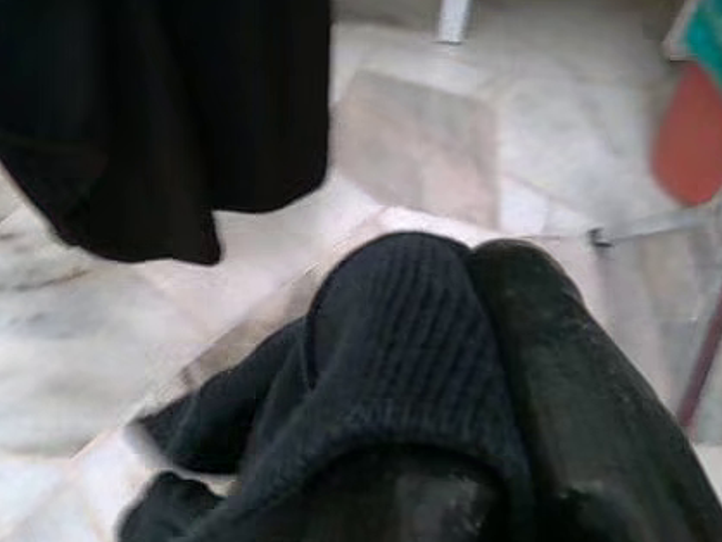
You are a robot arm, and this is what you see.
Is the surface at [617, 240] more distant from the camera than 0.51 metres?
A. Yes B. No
A. Yes
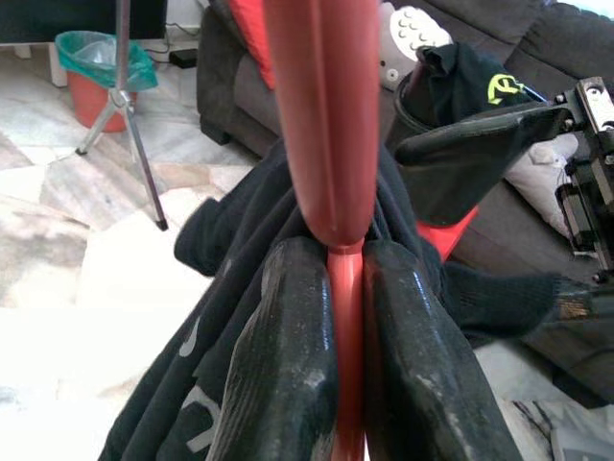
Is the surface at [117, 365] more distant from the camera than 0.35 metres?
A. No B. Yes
B. Yes
